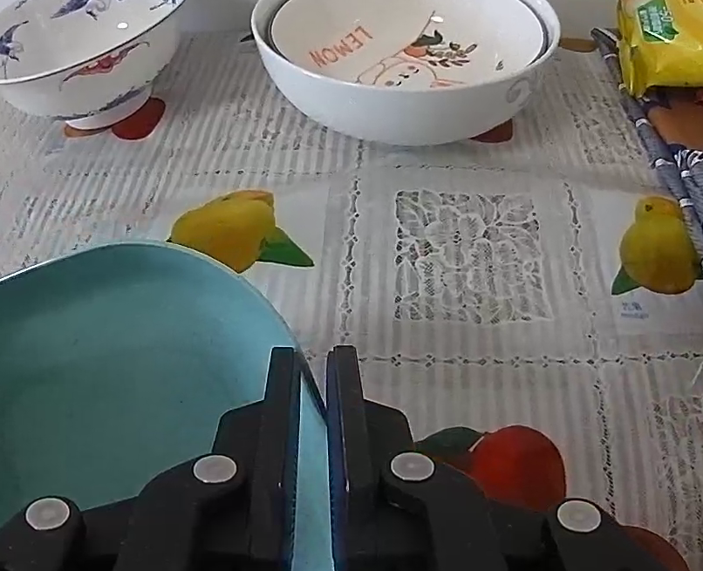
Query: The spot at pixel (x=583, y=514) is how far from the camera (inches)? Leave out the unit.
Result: 2.7
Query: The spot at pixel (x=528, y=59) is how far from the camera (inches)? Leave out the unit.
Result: 11.9
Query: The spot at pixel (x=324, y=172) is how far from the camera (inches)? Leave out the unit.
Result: 12.3
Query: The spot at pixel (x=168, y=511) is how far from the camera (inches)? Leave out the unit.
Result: 2.6
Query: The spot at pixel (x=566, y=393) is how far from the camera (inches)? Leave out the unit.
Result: 9.1
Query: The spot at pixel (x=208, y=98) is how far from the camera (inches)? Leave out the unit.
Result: 14.4
